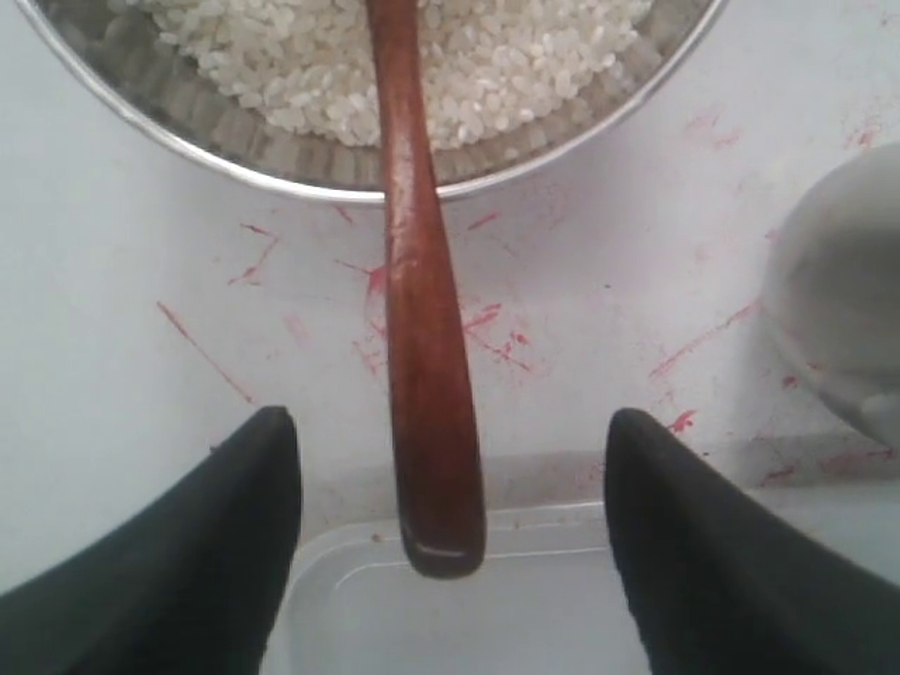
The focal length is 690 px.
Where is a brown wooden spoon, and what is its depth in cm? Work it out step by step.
Pixel: (423, 324)
Edges: (385, 291), (454, 285)
Size in pixels = √((454 - 385)² + (291 - 285)²) = 69 px
Real size ≈ 1.2 cm
Depth = focal length · real size / size in pixels = 690 · 1.2 / 69 = 12.0 cm
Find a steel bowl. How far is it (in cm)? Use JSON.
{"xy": [170, 106], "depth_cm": 12.9}
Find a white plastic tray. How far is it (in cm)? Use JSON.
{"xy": [423, 619], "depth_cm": 21.0}
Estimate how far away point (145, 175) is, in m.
0.190
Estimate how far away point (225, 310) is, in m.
0.195
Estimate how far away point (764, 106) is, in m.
0.193
